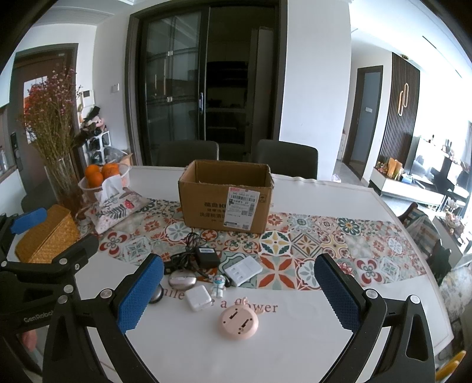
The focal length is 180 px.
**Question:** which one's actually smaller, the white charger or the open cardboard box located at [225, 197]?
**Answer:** the white charger

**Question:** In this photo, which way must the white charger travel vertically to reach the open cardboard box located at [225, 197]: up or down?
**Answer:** up

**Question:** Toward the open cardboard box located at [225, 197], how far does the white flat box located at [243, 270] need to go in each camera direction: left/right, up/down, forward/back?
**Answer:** left by 0.042 m, up by 0.164 m and forward by 0.053 m

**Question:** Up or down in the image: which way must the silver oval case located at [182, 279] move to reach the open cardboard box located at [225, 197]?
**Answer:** up

